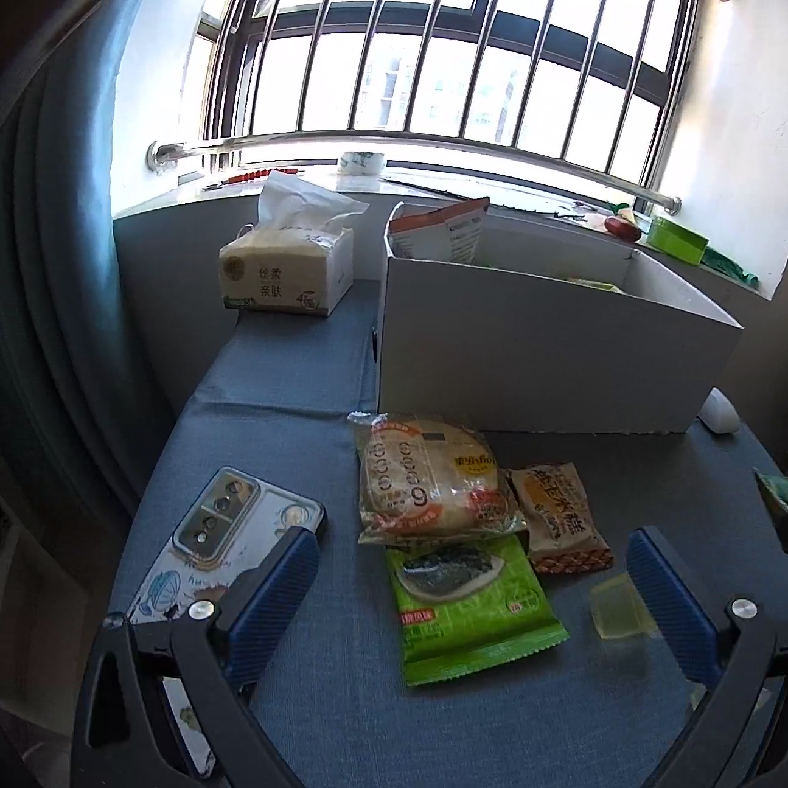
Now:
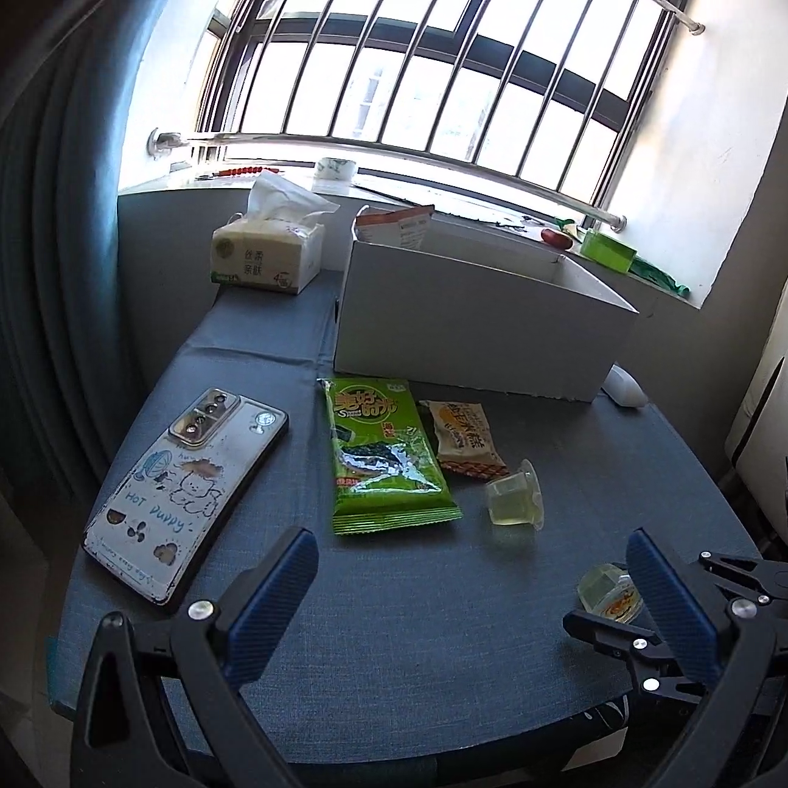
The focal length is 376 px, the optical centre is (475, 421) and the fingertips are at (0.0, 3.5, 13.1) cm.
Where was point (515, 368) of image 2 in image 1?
[606, 405]
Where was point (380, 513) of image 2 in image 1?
[463, 652]
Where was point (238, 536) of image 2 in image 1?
[280, 688]
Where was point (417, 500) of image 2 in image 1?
[509, 627]
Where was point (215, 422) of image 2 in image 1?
[230, 526]
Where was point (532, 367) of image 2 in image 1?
[626, 402]
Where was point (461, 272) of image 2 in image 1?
[532, 289]
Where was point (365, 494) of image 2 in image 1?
[442, 631]
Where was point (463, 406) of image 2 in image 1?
[553, 472]
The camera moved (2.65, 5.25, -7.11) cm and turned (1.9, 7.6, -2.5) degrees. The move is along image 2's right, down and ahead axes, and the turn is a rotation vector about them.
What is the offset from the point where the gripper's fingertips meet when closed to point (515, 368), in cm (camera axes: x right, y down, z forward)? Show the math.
In image 1: (606, 405)
Lens distortion: small
Without the rotation = (606, 405) rotated by (-1.9, -7.6, 2.5) degrees = (552, 422)
Shift in y = 422 − 368 = 54 px
Pixels from centre = 422 − 421 = 1 px
Depth = (focal length × move down − pixels from centre × move ahead) / shift = (376 × 5.25 − 1 × (-7.11)) / 54 = (1974 − (-7.11)) / 54 = 1981.11 / 54 = 36.7 cm
Right of the camera = (x − centre x) × depth / focal length = (515 − 475) × 36.7 / 376 = 3.9 cm
Down from the camera = (y − centre y) × depth / focal length = (368 − 421) × 36.7 / 376 = -5.2 cm
From the fingertips = (right, down, depth) − fingertips = (3.9, -5.2, 36.7) − (0.0, 3.5, 13.1) = (3.9, -8.7, 23.6) cm
Between the fingers? no
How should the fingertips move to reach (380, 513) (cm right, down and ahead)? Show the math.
In image 1: (463, 652)
Lens distortion: too large to triangulate
Depth by eye ≈ 21.0 cm
Right of the camera ≈ -5.6 cm
Down from the camera ≈ 5.4 cm
From the fingertips = (right, down, depth) − fingertips = (-5.6, 5.4, 21.0) − (0.0, 3.5, 13.1) = (-5.6, 1.9, 7.9) cm
Between the fingers? no
